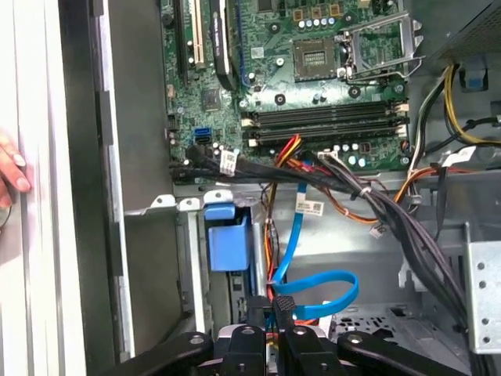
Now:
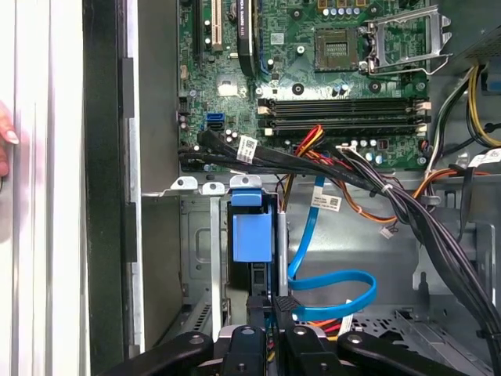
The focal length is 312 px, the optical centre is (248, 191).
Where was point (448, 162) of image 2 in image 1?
[431, 160]
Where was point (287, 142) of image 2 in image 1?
[272, 151]
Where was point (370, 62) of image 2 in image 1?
[348, 68]
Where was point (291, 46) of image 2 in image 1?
[271, 59]
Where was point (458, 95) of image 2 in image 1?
[436, 95]
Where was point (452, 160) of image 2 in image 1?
[436, 158]
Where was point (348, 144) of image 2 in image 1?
[330, 150]
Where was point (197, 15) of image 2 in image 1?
[180, 36]
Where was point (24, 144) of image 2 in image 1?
[29, 166]
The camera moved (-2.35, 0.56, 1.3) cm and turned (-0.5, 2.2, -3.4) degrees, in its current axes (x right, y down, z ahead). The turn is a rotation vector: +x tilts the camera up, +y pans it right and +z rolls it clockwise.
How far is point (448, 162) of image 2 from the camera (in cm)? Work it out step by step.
Match in image 1: (431, 160)
Lens distortion: small
Corrected for the turn = (431, 160) rotated by (0.5, -2.2, 3.4) degrees = (417, 168)
Parallax in x = 417 − 448 = -31 px
Pixels from centre = 417 − 248 = 169 px
Depth = (focal length × move right − pixels from centre × move ahead) / parallax = (312 × (-2.35) − 169 × 1.3) / (-31) = (-733.2 − 219.7) / (-31) = -952.9 / (-31) = 30.7 cm
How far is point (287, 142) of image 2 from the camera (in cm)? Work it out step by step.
Match in image 1: (272, 151)
Lens distortion: small
Corrected for the turn = (272, 151) rotated by (0.5, -2.2, 3.4) degrees = (262, 149)
Parallax in x = 262 − 287 = -25 px
Pixels from centre = 262 − 248 = 14 px
Depth = (focal length × move right − pixels from centre × move ahead) / parallax = (312 × (-2.35) − 14 × 1.3) / (-25) = (-733.2 − 18.2) / (-25) = -751.4 / (-25) = 30.1 cm
